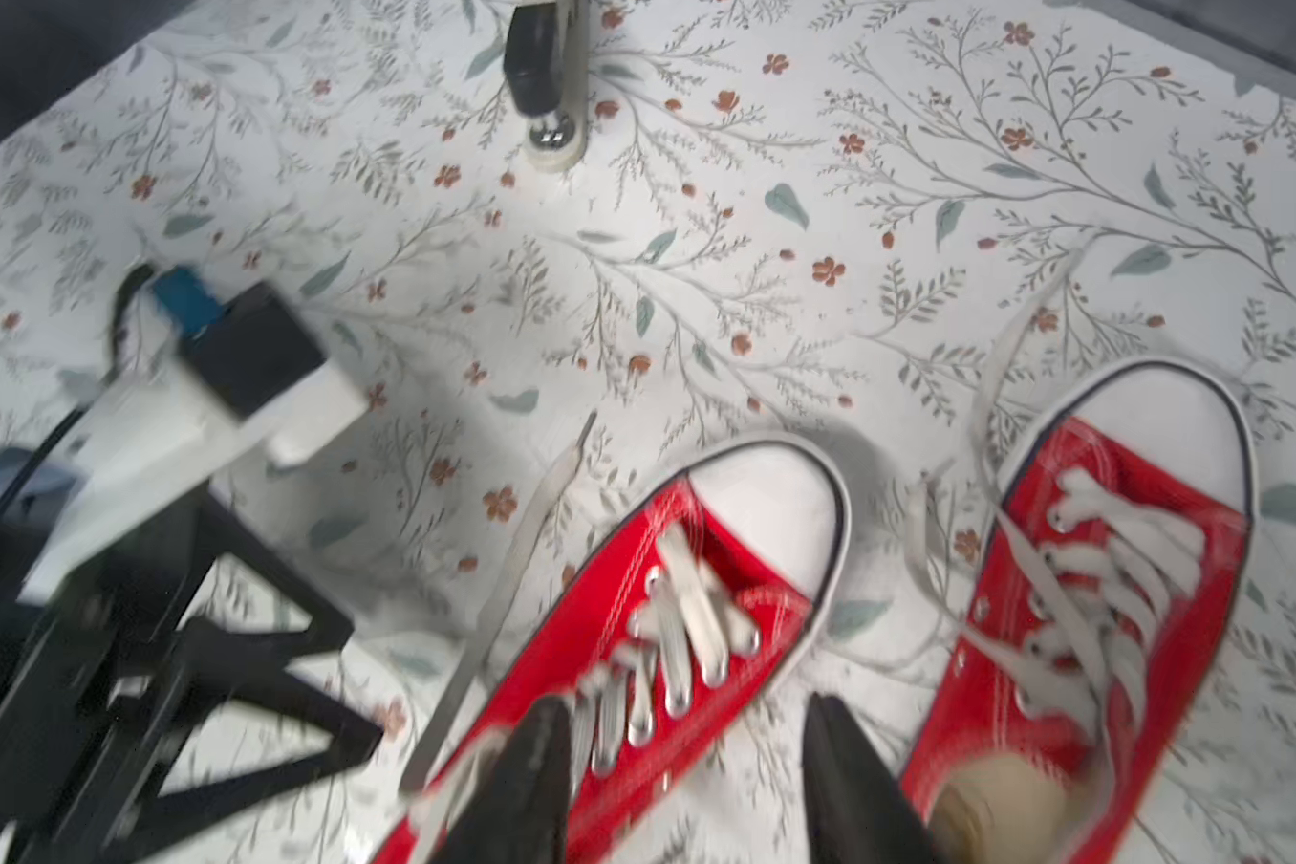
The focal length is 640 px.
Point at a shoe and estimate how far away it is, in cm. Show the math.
Position in the image: (692, 610)
Edges: (524, 648), (671, 788)
Apparent size = sqrt((671 - 524)^2 + (788 - 648)^2) = 203 px
Physical size: about 7.3 cm
Depth = focal length * physical size / apparent size = 640 * 7.3 / 203 = 23.0 cm
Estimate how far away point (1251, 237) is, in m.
0.33
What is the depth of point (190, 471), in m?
0.18
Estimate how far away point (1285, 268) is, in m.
0.32
